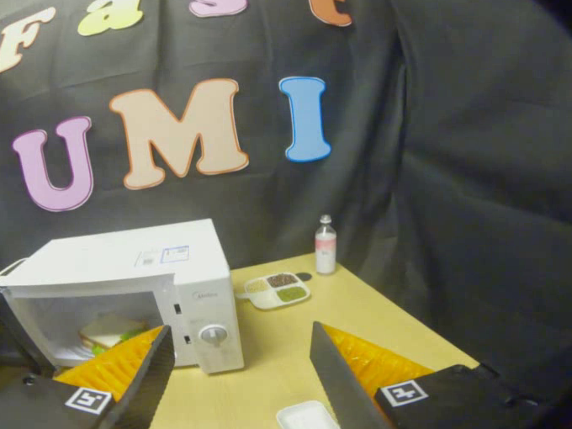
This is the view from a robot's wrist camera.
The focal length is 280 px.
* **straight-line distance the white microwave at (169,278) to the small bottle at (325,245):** 20 in.
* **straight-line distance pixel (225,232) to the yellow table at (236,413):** 23 in.
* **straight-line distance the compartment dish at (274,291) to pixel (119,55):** 35 in.
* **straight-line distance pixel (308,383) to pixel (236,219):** 22 in.
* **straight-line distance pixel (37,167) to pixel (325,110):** 35 in.
